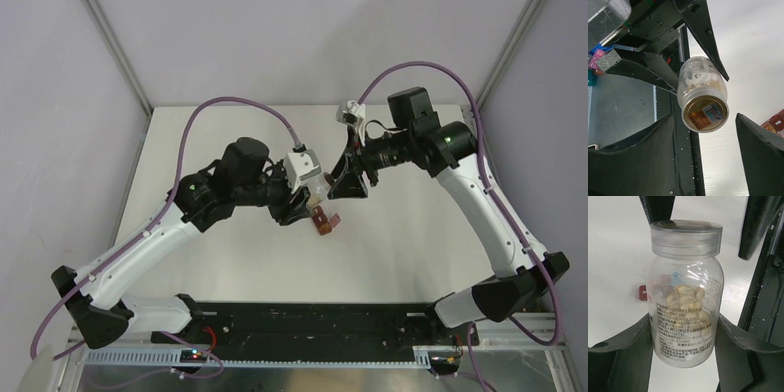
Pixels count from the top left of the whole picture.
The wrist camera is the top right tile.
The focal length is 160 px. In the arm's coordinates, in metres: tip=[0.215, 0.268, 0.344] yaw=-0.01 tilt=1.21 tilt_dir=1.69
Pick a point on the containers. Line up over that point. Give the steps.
Containers: pixel (777, 121)
Where the gripper would land: (704, 116)
Error right in the image: about 0.092 m
Error up in the image: about 0.035 m, after correcting for the viewing angle (in raw pixels, the point is below the landing spot)
Image right, in the arm's axes = (cos(yaw), sin(yaw)) = (cos(-0.01), sin(-0.01)) = (1.000, -0.010)
Image up, in the arm's axes = (-sin(yaw), cos(yaw)) = (0.010, 1.000)
Move = error right * image right + error up * image up = 0.092 * (1.000, -0.010) + 0.035 * (0.010, 1.000) = (0.092, 0.034) m
New position = tip + move = (0.215, 0.268) + (0.092, 0.034) = (0.307, 0.302) m
Length of the move = sqrt(0.092^2 + 0.034^2) = 0.098 m
Lined up already (within 0.02 m)? 0.098 >= 0.02, so no
